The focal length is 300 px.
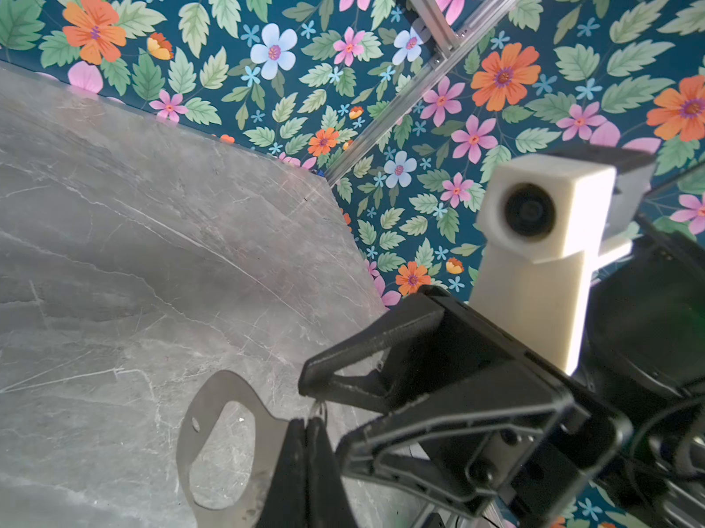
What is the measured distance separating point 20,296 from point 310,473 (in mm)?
342

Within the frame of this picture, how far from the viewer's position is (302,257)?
0.584 metres

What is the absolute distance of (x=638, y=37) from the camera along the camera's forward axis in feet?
1.854

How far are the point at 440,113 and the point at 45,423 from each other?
837 millimetres

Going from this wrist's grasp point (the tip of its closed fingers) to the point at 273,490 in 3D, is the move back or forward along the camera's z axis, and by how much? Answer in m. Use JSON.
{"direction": "back", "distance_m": 0.029}

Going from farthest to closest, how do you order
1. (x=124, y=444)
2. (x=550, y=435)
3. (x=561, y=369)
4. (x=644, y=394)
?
(x=124, y=444) > (x=644, y=394) > (x=561, y=369) > (x=550, y=435)

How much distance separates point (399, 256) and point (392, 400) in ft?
2.100

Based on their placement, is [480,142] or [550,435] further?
[480,142]

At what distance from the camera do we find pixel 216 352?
1.166 feet

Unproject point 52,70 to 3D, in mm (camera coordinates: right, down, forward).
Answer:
(-428, -262, 363)

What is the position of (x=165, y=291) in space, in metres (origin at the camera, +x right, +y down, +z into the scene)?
(-0.236, 0.033, 0.340)

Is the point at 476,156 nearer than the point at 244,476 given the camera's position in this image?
No

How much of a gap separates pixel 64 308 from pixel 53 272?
1.55 inches

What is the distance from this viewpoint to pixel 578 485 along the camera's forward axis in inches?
5.06

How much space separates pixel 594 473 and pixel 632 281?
0.101m

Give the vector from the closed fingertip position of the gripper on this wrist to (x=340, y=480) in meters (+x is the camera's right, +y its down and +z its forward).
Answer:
(0.012, -0.005, -0.025)

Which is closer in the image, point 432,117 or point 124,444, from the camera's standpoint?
point 124,444

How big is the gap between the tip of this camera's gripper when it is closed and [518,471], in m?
0.105

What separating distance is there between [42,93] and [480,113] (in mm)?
772

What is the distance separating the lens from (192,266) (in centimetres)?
38.5

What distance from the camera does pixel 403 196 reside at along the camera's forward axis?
0.790 m

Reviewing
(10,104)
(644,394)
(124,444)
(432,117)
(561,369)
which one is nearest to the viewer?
(561,369)

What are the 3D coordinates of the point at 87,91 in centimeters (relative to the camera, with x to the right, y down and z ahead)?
(-41.0, -25.2, 40.1)

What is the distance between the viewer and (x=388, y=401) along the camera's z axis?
0.547 feet

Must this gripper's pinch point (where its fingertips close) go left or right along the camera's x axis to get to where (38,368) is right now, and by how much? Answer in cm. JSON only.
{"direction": "left", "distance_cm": 26.2}

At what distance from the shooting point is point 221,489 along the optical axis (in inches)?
11.44

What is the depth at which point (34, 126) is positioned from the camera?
1.013 feet
